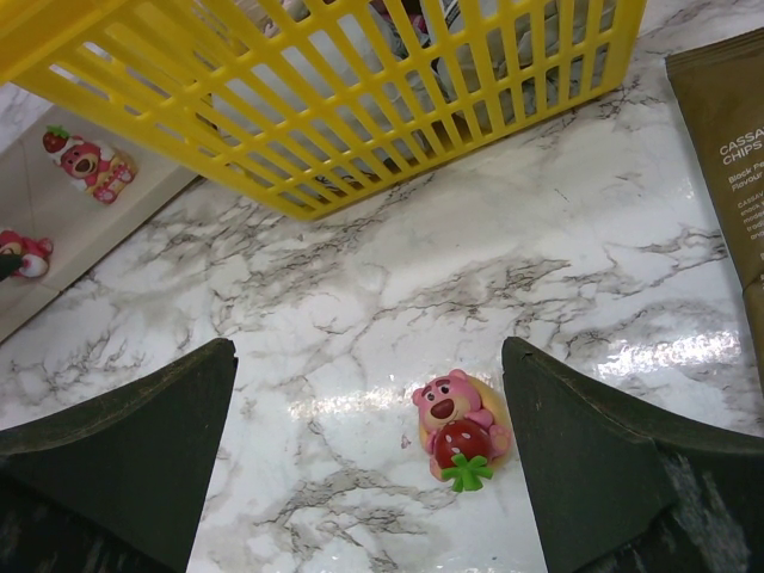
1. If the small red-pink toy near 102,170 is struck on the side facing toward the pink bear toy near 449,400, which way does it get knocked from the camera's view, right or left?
left
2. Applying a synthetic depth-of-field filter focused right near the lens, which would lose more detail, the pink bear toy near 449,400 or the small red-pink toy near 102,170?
the small red-pink toy
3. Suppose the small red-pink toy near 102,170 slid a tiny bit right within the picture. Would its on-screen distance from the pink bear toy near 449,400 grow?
no
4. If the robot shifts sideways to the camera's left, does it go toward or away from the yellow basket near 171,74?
toward
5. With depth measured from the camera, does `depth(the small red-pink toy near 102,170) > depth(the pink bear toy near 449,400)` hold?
yes
